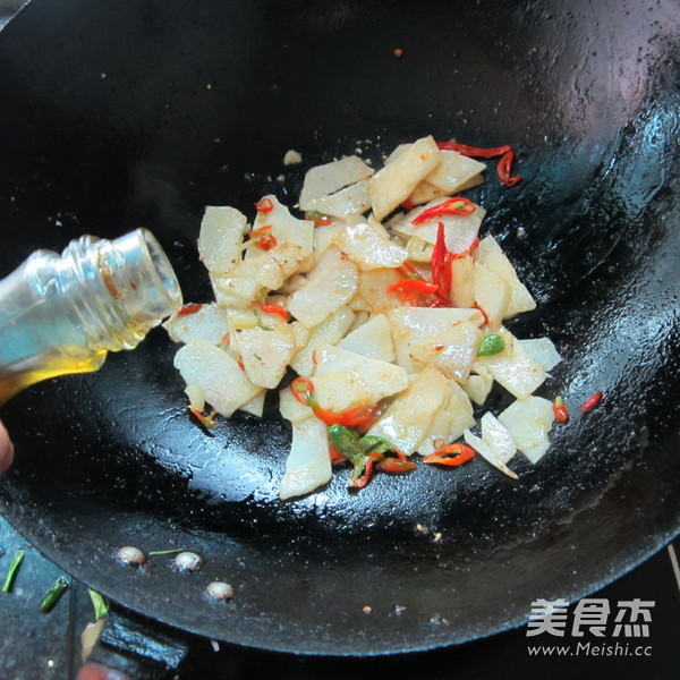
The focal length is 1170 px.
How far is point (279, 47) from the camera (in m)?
0.496
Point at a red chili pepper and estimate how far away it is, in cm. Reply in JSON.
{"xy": [489, 154], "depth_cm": 50.9}
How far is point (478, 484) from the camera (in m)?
0.452
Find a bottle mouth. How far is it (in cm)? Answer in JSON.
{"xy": [144, 279], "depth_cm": 35.8}
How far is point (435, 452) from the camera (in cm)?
45.9
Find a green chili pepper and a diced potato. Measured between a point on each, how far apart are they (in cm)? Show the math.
Green chili pepper: pixel (349, 449), depth ~ 45.5 cm
Diced potato: pixel (424, 326), depth ~ 47.2 cm
Offset in the image plane ~ 5.6 cm
Depth offset = 47.2 - 45.5 = 1.7 cm
Total distance = sqrt(offset in the image plane**2 + depth offset**2) = sqrt(5.6**2 + 1.7**2) = 5.9 cm
